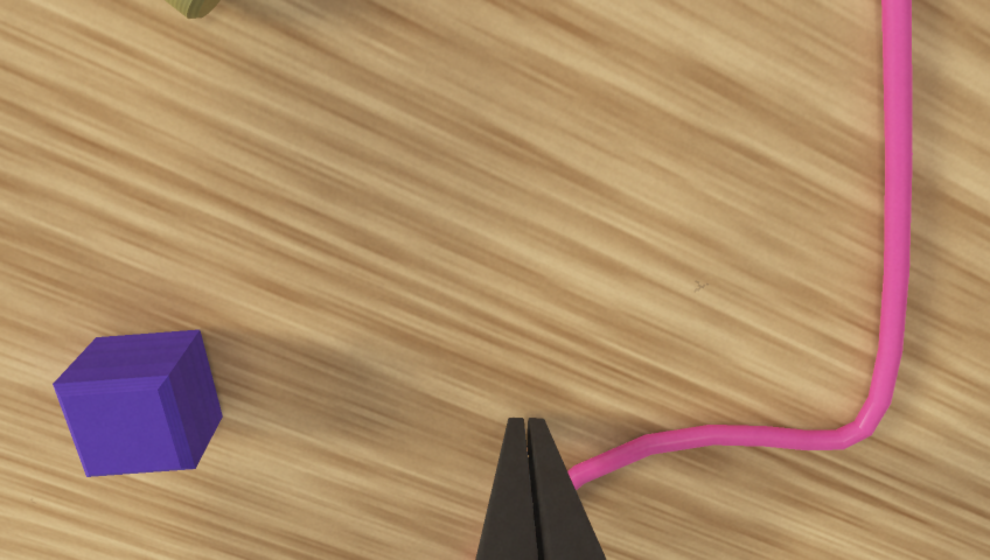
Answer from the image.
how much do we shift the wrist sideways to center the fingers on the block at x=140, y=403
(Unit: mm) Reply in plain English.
Around 55 millimetres left.
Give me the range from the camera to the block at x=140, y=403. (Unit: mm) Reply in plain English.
It's roughly 107 millimetres from the lens.
